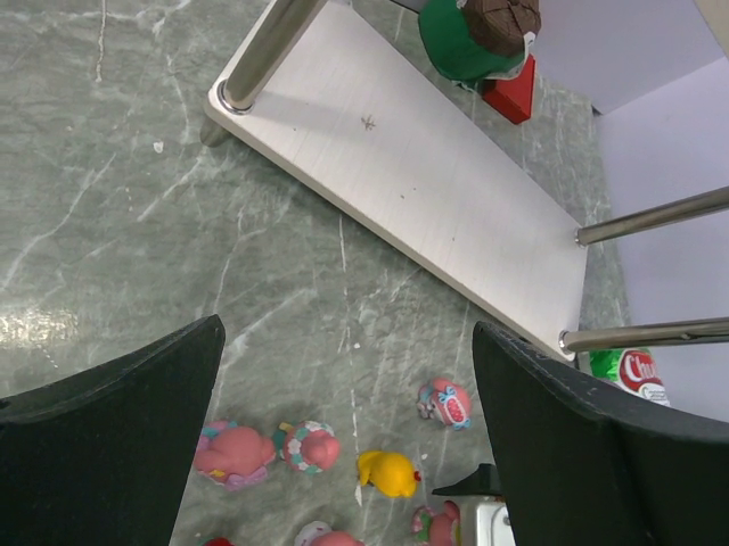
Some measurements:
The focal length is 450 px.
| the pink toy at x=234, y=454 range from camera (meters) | 0.314 |
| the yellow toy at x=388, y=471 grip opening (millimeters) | 36 |
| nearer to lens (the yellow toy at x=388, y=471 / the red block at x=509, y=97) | yellow toy |
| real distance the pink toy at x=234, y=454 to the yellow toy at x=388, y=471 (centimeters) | 14.7 |
